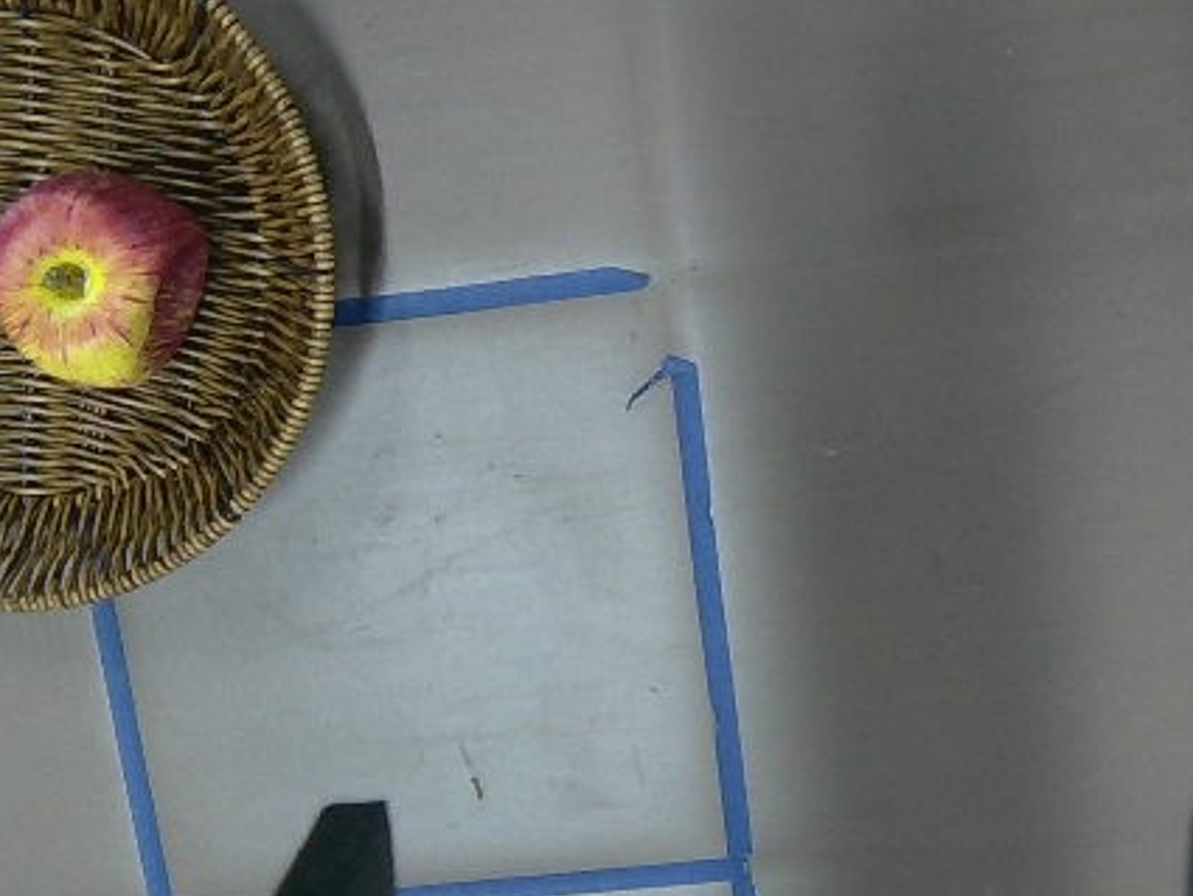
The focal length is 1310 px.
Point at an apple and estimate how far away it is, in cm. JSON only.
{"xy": [96, 257], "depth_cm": 41.9}
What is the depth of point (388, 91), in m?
0.473
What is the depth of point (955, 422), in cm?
48.8
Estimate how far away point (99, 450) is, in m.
0.498
